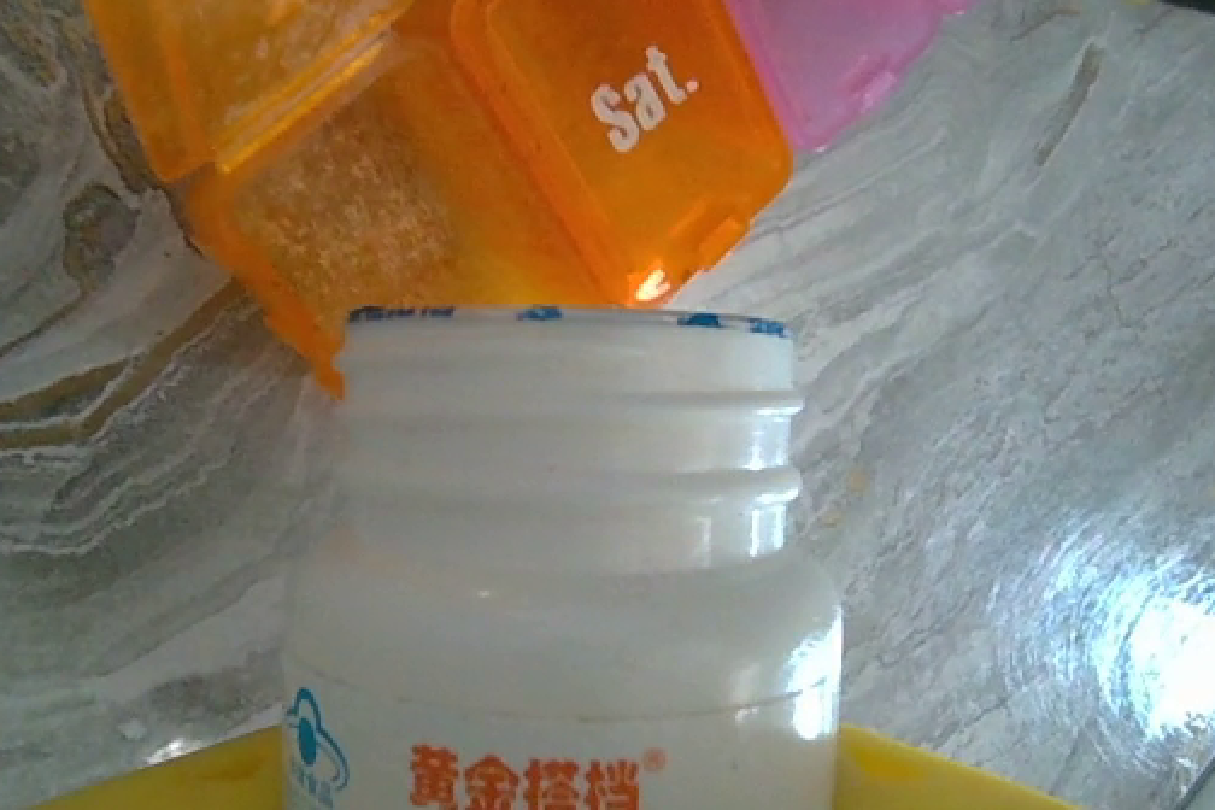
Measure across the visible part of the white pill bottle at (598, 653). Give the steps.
Physical size ≈ 4.2 cm
Endpoints: (285, 653), (840, 653)
Apparent size = 840 - 285 = 555 px
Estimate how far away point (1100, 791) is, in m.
0.230
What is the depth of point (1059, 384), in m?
0.183
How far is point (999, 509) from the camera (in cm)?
18.3
